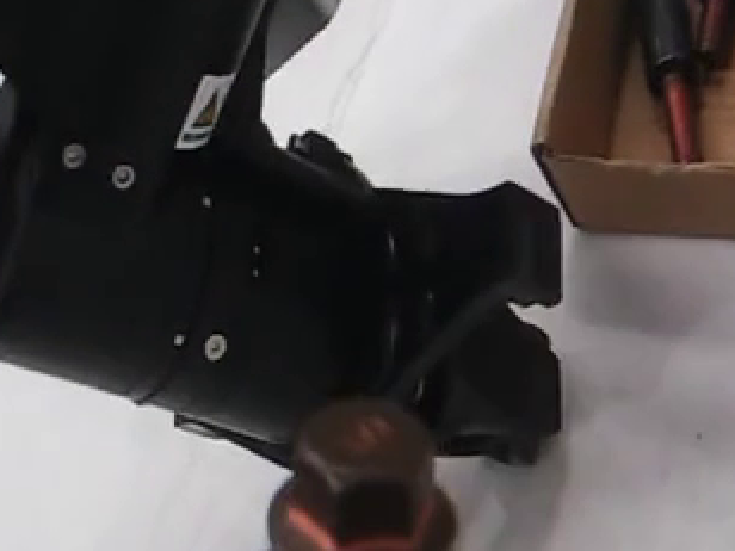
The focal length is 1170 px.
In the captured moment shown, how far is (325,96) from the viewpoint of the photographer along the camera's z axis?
0.46 m

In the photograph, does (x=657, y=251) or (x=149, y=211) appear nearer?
(x=149, y=211)

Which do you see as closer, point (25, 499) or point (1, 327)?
point (1, 327)

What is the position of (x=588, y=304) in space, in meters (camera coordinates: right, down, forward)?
(0.065, 0.008, 0.346)

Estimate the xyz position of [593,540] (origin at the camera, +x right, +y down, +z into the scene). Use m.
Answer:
(0.060, 0.071, 0.315)

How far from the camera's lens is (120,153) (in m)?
0.23

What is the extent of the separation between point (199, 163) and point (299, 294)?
38 millimetres

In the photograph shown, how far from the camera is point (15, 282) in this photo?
234 millimetres

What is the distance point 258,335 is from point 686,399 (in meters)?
0.12

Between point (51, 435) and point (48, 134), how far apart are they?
25.2cm

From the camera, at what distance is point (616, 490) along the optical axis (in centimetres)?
31.7

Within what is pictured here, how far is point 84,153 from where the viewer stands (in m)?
0.23

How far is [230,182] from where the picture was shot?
0.26 metres

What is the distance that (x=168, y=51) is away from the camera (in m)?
0.23

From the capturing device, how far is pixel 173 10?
0.22 metres

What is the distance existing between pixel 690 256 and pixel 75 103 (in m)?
0.18

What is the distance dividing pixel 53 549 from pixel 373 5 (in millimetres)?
240

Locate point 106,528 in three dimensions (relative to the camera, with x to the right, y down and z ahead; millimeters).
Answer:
(-93, 90, 420)

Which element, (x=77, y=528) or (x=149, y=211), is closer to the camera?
(x=149, y=211)

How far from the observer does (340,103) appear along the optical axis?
1.501ft

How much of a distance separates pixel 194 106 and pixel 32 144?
32 mm
